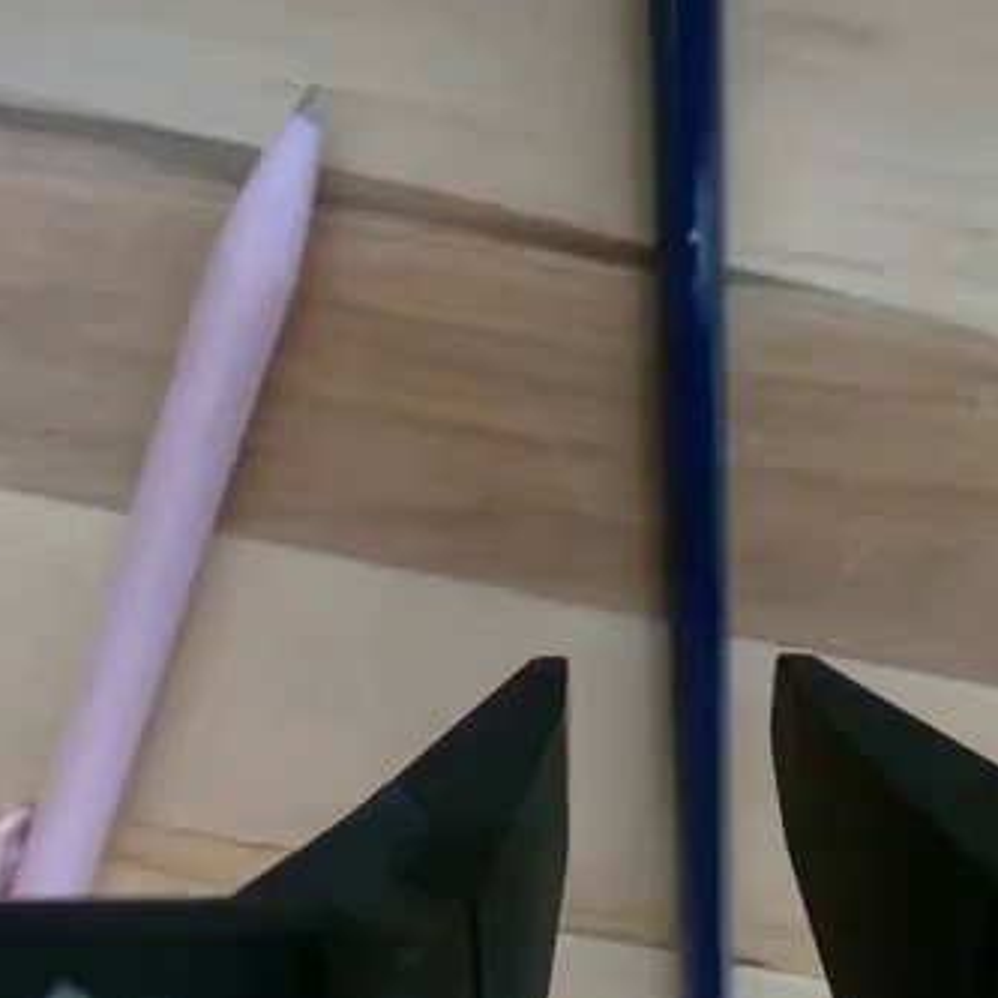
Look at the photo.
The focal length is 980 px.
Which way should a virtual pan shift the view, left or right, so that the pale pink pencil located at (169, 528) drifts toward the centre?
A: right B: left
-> B: left
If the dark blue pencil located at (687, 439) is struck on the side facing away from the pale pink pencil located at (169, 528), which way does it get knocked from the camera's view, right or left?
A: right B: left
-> B: left
